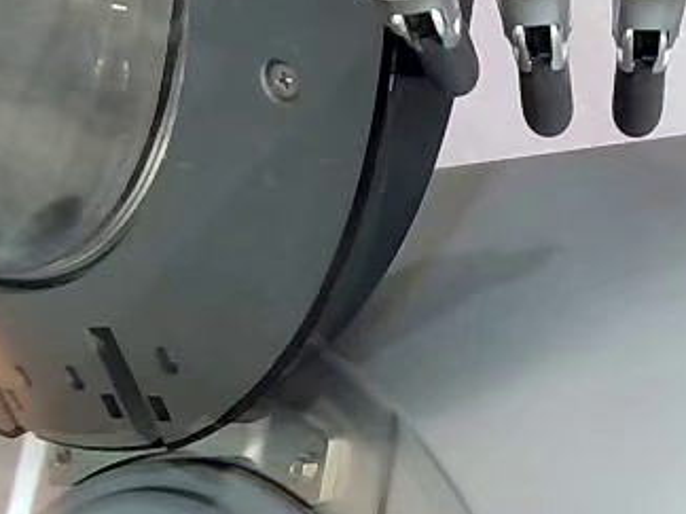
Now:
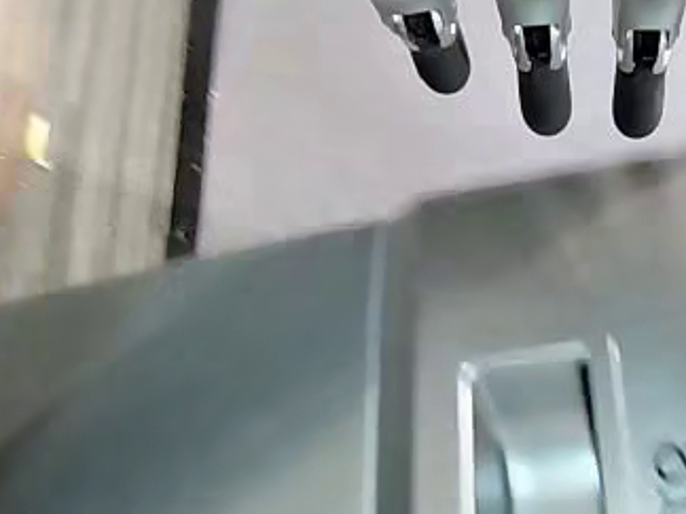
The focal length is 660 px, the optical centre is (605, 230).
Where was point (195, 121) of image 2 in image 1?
hidden
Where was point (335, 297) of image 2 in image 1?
[671, 202]
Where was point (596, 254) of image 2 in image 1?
out of view
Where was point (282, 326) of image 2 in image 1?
[621, 222]
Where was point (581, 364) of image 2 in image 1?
out of view
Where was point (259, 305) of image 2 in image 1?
[600, 201]
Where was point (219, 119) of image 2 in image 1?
hidden
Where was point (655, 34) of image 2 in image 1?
on the gripper
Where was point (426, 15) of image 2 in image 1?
on the gripper
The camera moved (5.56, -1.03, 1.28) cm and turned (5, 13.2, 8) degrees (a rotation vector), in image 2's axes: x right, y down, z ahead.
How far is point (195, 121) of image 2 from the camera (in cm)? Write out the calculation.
In image 1: hidden, so can't triangulate
Depth by eye ~ 81.7 cm
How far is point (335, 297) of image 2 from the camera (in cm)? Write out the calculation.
In image 1: (671, 202)
Lens distortion: small
Without the rotation = (671, 202) rotated by (-5, -13.2, -8) degrees = (518, 261)
Parallax in x = 518 - 335 = 183 px
Pixels from centre = 518 - 605 = -87 px
Depth = (focal length * move right - pixels from centre * move ahead) / parallax = (660 * 5.56 - (-87) * 1.28) / 183 = (3669.6 - (-111.36)) / 183 = 3780.96 / 183 = 20.7 cm
